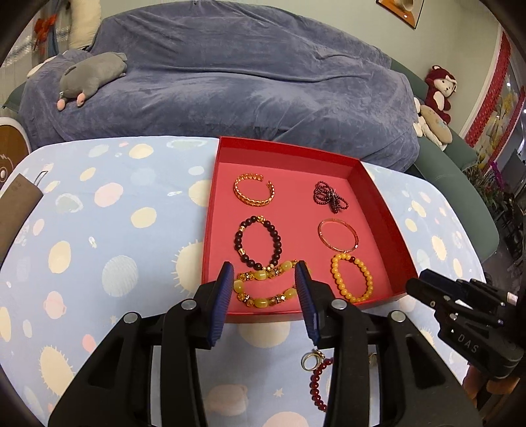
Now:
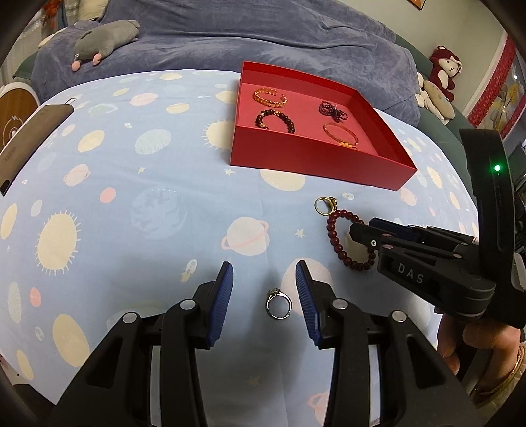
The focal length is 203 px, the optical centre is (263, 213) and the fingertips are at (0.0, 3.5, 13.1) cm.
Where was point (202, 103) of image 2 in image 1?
[171, 206]
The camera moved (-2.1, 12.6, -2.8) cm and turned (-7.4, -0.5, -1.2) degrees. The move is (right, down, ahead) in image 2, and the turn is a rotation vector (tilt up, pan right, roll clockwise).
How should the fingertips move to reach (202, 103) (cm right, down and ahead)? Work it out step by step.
Same point in image 1: (171, 206)
Lens distortion: too large to triangulate
Depth by eye ≈ 26.3 cm
Right of the camera ≈ -9.2 cm
Down from the camera ≈ -16.6 cm
Offset = (right, down, depth) − fingertips = (-9.2, -16.6, 26.3) − (0.0, 3.5, 13.1) = (-9.2, -20.1, 13.2) cm
Between the fingers? no
